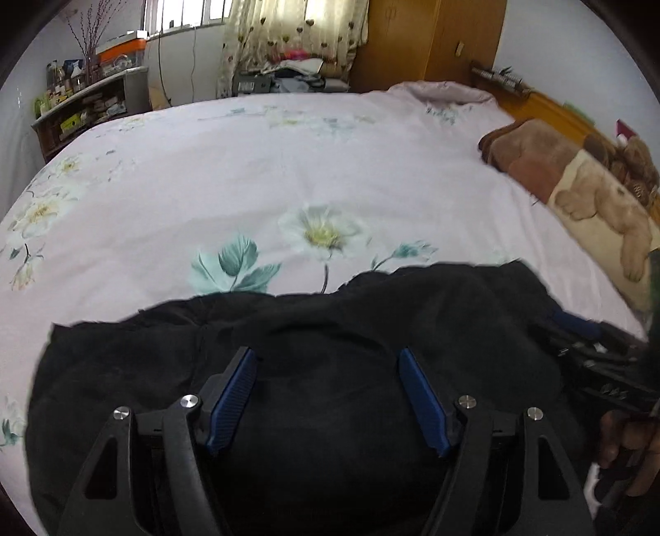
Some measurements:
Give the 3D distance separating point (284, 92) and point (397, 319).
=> 145.2 cm.
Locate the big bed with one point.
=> (288, 173)
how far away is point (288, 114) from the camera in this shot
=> 57.5 cm.
